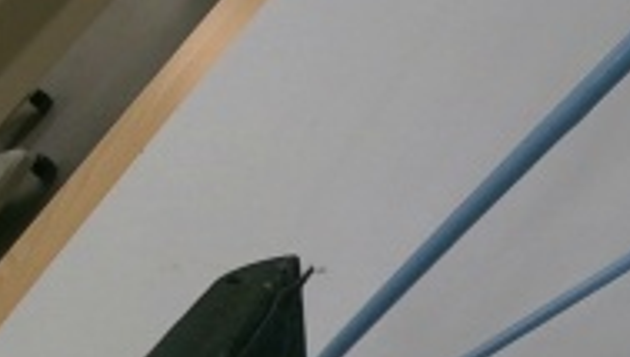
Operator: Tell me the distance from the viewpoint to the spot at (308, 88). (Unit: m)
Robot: Roughly 0.396 m
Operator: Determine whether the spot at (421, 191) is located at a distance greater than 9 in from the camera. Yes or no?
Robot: Yes
